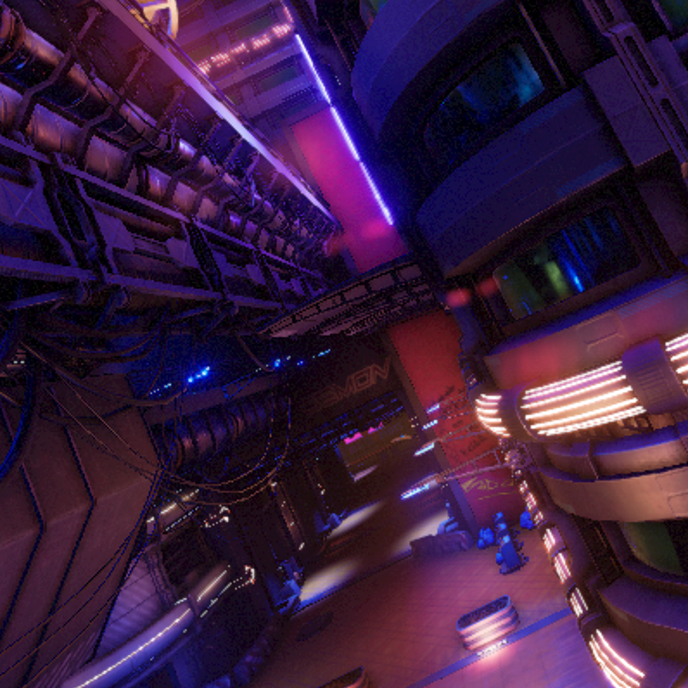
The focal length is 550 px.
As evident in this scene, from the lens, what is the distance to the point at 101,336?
35.6 feet

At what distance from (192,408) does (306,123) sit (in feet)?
60.7

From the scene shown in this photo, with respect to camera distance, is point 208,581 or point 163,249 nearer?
point 163,249

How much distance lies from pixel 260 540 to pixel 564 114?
37.7 m

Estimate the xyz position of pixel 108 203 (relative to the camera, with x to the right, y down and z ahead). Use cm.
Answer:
(-513, -322, 1282)

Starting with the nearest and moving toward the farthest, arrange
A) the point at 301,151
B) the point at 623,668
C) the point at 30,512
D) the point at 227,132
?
1. the point at 623,668
2. the point at 30,512
3. the point at 227,132
4. the point at 301,151

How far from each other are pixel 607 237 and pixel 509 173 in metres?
1.81

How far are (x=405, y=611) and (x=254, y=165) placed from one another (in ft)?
70.9

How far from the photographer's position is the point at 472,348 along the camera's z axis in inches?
434

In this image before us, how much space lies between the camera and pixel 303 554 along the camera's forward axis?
148 feet

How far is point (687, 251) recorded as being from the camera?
7067mm

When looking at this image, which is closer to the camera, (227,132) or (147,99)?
(147,99)

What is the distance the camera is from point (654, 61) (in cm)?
651

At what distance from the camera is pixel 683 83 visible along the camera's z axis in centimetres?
659

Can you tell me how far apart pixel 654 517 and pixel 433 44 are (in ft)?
25.8

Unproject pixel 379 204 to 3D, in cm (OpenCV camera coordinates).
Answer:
(214, -818, 3128)

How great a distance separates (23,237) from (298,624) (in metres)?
29.9

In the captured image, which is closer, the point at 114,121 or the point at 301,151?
the point at 114,121

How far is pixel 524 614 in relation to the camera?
21789 mm

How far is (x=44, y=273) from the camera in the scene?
846 centimetres

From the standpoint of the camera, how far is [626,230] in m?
7.46

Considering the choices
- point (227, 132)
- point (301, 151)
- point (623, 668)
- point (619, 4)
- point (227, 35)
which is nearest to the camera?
point (619, 4)

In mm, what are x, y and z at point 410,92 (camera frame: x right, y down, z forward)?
(1138, -4311, 8879)
